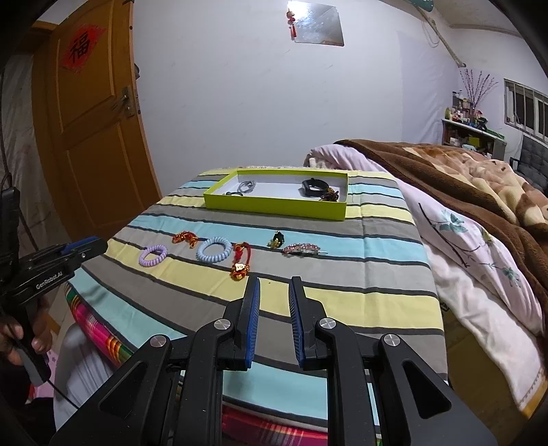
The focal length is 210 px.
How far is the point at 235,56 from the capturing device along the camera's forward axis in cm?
102.5

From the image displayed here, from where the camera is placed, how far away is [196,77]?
105.7cm

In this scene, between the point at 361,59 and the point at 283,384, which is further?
the point at 361,59

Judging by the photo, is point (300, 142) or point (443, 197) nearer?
point (443, 197)

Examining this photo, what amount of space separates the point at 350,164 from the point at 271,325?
0.635m

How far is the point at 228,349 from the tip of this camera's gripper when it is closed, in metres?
0.064

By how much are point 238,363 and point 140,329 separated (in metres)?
0.200

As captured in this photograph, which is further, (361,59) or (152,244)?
(361,59)

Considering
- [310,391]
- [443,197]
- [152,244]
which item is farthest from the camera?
[443,197]

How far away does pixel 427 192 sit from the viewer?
512mm

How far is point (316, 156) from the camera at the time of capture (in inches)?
33.20

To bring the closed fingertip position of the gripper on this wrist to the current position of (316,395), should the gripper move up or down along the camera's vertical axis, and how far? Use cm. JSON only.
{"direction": "down", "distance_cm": 9.8}

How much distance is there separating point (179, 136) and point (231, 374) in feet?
4.855

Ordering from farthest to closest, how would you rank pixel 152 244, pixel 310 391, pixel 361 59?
pixel 361 59, pixel 152 244, pixel 310 391

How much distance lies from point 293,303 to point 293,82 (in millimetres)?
1534

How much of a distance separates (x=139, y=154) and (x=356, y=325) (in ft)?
4.065

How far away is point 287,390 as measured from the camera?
13.7 centimetres

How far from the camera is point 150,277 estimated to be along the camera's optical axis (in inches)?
10.49

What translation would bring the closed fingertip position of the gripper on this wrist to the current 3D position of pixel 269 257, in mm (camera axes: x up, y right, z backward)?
(0, -6, -157)

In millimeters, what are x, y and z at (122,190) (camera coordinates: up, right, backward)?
(245, -935, -1052)

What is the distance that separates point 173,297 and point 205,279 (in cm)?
5.0

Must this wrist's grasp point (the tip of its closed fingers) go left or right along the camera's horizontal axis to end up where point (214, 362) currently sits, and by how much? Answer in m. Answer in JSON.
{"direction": "left", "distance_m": 0.020}

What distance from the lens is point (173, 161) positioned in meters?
1.340

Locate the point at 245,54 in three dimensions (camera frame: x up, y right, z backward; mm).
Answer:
(1165, -180, -1031)

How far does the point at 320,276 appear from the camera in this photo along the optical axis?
248 mm

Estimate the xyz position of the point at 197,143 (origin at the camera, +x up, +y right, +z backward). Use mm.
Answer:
(604, -523, -1311)

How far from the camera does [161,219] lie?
41.4 cm
